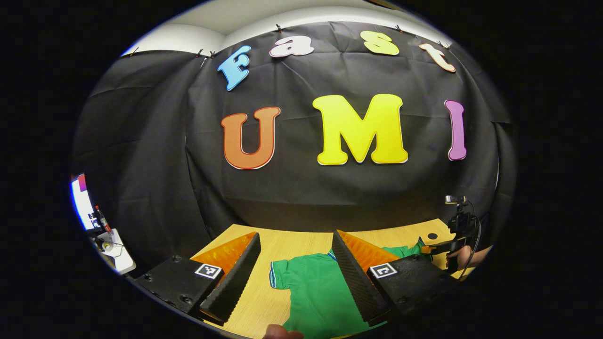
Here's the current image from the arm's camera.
**Question:** What is the distance between the camera and the surface at column 364, row 195? Use m. Use a full sentence.
**Answer:** The camera depth at the surface at column 364, row 195 is 0.543 metres.

**Question:** I need to know: is the surface at column 242, row 232 nearer the camera than the surface at column 352, row 121 is? Yes or no?
**Answer:** no

**Question:** depth of the surface at column 351, row 74
Use m. Use a full sentence.
**Answer:** The z-distance from the camera to the surface at column 351, row 74 is 0.503 metres.

